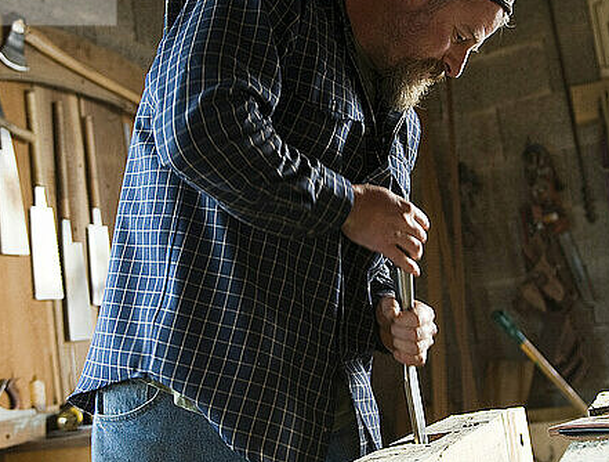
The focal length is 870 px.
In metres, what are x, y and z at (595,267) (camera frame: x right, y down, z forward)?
(1.50, 0.19, 4.46)

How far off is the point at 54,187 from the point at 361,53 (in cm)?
214

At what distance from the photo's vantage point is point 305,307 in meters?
1.28

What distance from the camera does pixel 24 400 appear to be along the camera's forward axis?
3.08 m

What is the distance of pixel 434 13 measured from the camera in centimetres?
152

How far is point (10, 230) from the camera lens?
311cm

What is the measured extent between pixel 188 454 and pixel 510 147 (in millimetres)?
3826

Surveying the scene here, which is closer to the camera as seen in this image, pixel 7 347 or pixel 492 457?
pixel 492 457

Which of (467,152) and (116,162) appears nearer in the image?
(116,162)

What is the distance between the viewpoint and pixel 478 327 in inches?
185

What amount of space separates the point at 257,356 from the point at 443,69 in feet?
2.41

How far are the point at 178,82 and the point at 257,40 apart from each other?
0.14m

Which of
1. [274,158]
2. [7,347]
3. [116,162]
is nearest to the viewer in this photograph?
[274,158]

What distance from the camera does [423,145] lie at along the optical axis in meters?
4.66

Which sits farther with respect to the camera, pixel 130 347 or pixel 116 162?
pixel 116 162

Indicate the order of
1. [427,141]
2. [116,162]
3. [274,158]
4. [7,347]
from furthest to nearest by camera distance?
[427,141], [116,162], [7,347], [274,158]

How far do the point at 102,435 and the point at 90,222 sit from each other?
237cm

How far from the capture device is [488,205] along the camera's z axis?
4727mm

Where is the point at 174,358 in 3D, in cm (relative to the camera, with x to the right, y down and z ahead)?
(-17, 17, 116)

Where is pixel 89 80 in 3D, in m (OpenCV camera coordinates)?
(-0.88, -0.61, 3.59)

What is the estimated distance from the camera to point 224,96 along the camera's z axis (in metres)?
1.15

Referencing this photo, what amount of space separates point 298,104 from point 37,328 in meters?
2.20

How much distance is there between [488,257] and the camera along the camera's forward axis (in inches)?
185
